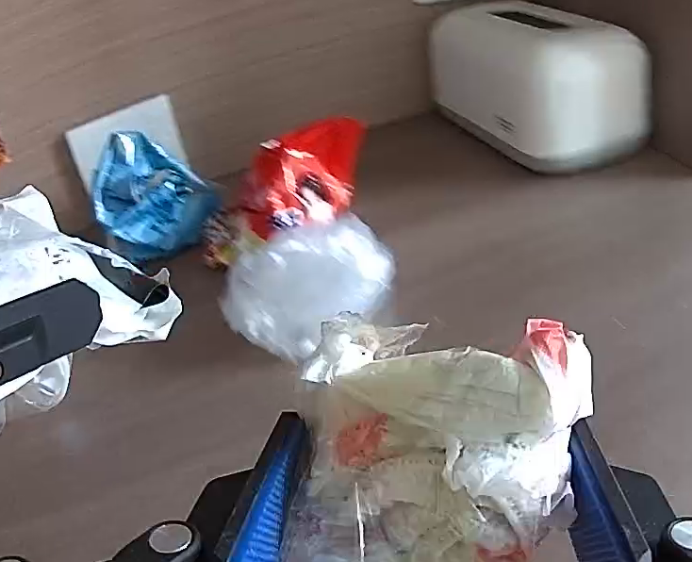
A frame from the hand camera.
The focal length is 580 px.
stuffed plastic bag (x, y):
(433, 468)
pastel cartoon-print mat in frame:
no
desk position in the image:
(667, 269)
